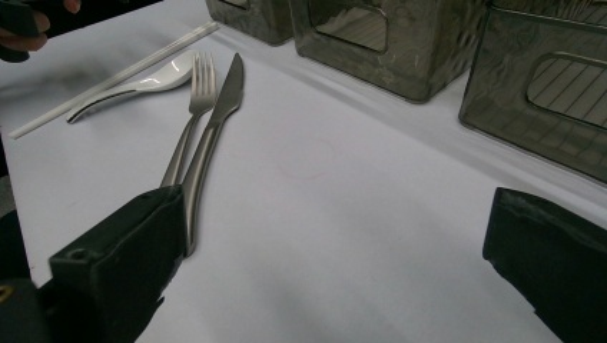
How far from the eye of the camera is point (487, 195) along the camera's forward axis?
0.563 ft

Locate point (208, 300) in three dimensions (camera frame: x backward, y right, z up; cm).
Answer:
(-15.4, -4.7, -6.4)

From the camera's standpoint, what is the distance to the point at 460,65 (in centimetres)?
23.8

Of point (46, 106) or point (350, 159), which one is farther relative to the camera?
point (46, 106)

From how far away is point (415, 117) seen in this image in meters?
0.224

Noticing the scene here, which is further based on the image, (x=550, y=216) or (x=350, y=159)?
(x=350, y=159)

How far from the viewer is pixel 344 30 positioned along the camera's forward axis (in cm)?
26.8

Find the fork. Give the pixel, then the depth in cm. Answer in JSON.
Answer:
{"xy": [202, 99], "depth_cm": 27.5}

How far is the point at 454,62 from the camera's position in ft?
0.750

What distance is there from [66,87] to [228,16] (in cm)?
20.0

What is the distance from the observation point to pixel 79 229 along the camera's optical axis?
0.198 metres

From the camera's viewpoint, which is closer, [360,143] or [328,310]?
[328,310]

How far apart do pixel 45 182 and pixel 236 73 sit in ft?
0.590

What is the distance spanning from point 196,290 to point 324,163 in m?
0.107

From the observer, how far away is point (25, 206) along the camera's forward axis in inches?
8.72

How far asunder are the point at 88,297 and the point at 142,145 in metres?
0.222

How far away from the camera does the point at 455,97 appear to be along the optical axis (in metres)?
0.232

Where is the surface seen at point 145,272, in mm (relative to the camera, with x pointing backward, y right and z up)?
(-65, -33, -21)
